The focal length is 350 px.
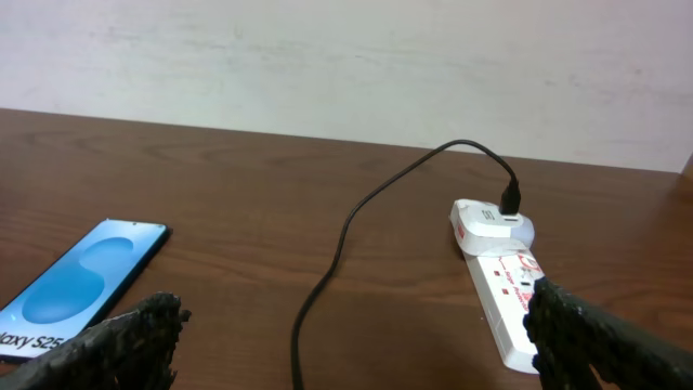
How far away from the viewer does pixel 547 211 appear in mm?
460

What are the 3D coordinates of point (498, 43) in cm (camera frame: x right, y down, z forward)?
(23.8, -22.9, 53.4)

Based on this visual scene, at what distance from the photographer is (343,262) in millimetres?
352

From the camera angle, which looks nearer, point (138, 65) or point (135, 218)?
point (135, 218)

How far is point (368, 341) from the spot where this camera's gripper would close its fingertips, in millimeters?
200

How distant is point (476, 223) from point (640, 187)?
1.236 ft

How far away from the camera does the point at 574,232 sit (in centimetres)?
42.3

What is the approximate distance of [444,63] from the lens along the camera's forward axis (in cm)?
55.2

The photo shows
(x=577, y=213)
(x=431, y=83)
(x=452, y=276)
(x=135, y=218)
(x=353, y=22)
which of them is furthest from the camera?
(x=431, y=83)

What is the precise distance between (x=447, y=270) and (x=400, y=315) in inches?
3.20

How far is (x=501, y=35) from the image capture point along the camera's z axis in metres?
0.528

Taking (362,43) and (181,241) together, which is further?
(362,43)

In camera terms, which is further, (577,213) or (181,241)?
(577,213)

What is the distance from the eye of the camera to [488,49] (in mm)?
538

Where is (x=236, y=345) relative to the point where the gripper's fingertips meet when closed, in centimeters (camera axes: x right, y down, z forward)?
(-8.1, 8.1, 17.1)

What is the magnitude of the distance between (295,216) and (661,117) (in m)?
0.626

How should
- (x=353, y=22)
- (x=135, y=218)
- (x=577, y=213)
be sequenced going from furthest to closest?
(x=353, y=22) → (x=577, y=213) → (x=135, y=218)

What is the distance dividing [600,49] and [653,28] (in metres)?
0.071

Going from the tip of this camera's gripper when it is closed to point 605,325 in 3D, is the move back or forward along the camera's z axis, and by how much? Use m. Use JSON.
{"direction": "back", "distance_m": 0.026}

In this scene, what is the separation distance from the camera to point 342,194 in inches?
18.31

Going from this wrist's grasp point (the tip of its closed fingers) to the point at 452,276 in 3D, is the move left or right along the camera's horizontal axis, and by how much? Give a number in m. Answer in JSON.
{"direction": "right", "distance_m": 0.107}

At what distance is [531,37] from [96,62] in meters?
0.693

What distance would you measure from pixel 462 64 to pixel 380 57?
0.130 m

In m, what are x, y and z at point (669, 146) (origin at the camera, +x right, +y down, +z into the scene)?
(0.563, -0.080, 0.601)

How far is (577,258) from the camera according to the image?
1.248 ft

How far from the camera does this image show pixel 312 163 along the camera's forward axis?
0.535 metres

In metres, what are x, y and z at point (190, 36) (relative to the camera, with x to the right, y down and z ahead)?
(-0.241, -0.247, 0.548)
